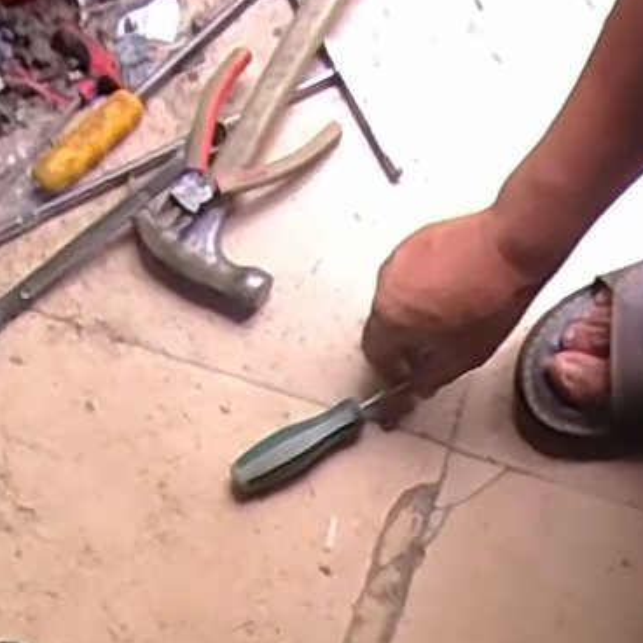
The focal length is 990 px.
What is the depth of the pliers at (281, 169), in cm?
69.2
